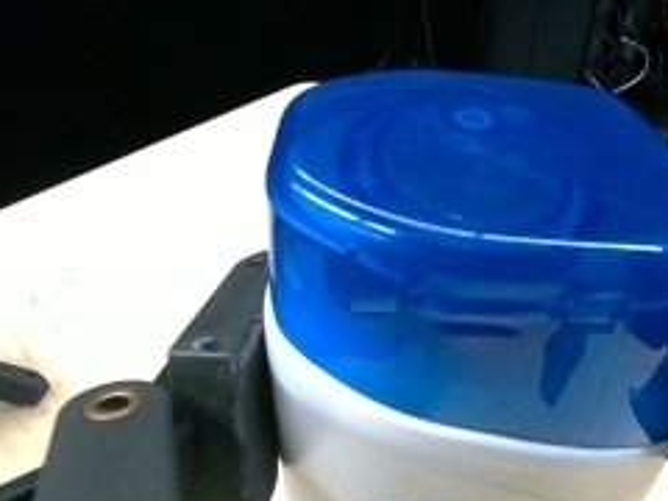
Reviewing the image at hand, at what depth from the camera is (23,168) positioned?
1.035 metres

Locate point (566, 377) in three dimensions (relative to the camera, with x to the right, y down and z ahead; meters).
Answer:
(0.025, 0.013, 0.062)

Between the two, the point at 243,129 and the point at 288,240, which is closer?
the point at 288,240

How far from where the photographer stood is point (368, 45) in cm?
141.7

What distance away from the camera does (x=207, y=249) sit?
459 millimetres

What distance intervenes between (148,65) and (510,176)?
1.125 meters

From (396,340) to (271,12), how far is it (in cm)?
124.3

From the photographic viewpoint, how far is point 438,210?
2.38 inches

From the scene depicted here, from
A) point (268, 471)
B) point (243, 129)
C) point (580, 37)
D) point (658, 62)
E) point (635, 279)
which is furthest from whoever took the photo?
point (658, 62)

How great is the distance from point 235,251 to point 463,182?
0.399 metres

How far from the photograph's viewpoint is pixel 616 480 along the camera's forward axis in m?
0.071

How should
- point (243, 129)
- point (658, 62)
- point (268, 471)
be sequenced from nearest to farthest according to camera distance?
point (268, 471)
point (243, 129)
point (658, 62)

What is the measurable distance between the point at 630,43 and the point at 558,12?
0.387 metres

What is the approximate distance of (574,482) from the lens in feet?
0.229

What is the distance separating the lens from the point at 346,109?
7.6 centimetres

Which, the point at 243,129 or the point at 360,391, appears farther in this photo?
the point at 243,129

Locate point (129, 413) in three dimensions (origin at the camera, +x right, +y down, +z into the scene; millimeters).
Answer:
(-21, 17, 67)

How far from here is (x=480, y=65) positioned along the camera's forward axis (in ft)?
4.588

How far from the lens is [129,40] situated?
1049mm

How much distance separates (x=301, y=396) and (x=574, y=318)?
0.108ft

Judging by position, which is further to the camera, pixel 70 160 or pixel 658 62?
pixel 658 62

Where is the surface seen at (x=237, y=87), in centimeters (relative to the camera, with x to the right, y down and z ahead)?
(-18.7, -32.5, 123.5)

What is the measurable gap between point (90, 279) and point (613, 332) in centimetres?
43.5
